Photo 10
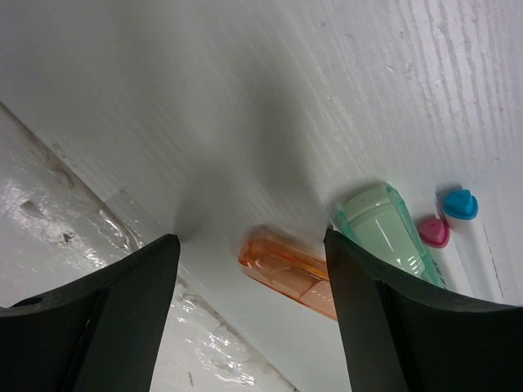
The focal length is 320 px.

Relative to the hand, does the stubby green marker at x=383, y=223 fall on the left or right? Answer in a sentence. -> I'd say right.
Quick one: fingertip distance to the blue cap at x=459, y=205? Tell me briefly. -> Looks like 89 millimeters.
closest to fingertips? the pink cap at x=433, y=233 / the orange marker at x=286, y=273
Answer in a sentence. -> The orange marker is the nearer one.
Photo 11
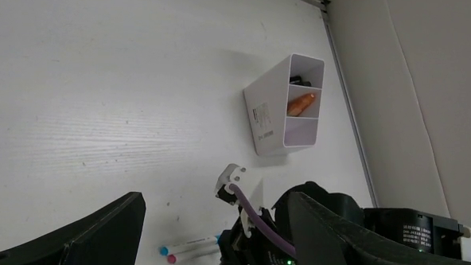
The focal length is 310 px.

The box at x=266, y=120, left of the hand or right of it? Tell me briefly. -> Confirmed: right.
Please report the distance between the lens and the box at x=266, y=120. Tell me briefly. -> 565 millimeters from the camera.
